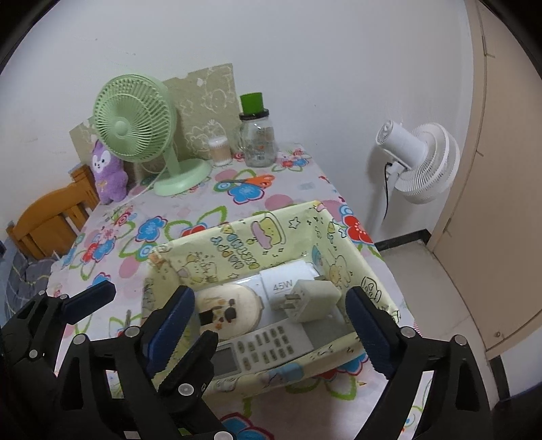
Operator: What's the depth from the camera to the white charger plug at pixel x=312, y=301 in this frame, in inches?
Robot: 7.2 in, roughly.
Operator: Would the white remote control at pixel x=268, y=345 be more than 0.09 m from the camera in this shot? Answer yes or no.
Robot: yes
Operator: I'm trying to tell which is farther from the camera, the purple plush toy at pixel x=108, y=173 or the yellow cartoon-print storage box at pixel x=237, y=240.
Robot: The purple plush toy is the more distant one.
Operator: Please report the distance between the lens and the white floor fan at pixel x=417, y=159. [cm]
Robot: Estimated at 48.5 cm.
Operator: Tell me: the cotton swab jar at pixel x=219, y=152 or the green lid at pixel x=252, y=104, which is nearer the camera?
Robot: It's the green lid.
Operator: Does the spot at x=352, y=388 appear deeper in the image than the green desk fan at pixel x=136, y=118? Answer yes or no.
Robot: no
